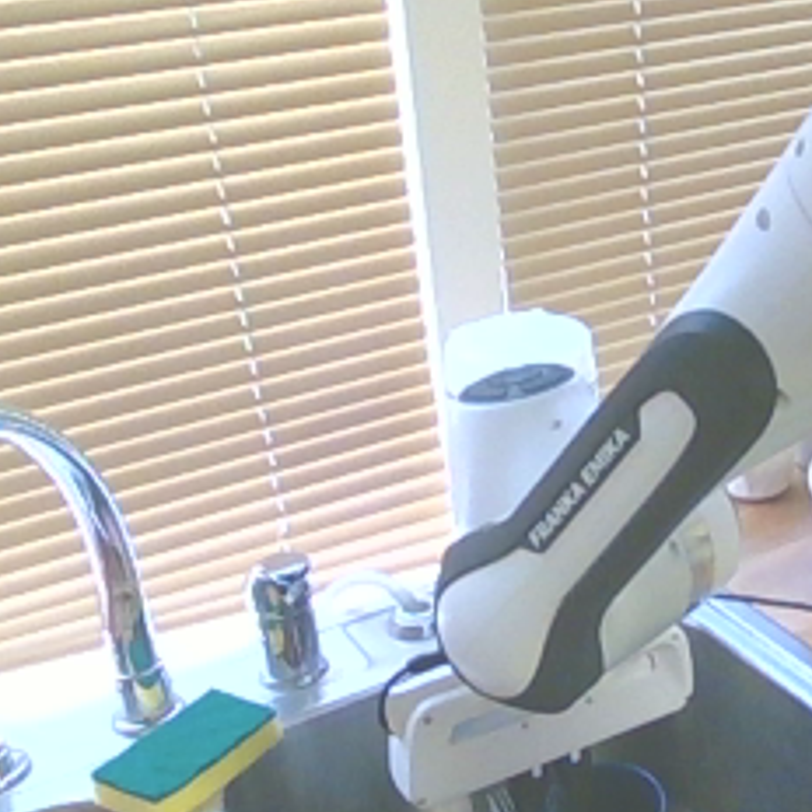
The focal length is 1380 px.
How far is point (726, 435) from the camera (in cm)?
57.3
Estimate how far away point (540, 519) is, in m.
0.636
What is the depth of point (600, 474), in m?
0.610
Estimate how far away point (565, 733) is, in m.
0.865
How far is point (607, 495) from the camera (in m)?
0.611
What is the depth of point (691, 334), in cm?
57.2
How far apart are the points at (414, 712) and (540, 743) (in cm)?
9.3
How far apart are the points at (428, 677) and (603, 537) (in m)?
0.247
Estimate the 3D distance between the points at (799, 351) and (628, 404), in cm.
7.8
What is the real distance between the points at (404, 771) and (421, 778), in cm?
1.2
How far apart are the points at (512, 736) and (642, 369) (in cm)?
34.4
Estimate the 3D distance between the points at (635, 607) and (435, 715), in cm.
18.6
